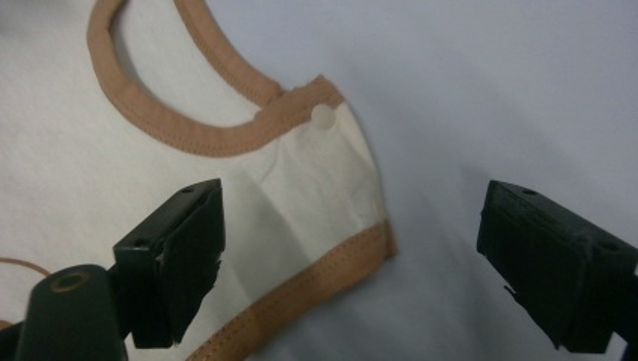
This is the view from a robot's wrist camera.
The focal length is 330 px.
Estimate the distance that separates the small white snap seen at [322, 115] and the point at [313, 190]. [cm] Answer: Approximately 3.0 centimeters.
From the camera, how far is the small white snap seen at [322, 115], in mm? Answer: Approximately 124 millimeters.
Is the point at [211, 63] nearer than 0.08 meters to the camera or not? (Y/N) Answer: N.
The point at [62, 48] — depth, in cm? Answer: Approximately 13.4 centimeters.
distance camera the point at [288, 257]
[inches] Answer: Approximately 4.3 inches.
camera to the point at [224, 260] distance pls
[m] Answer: Approximately 0.109 meters.
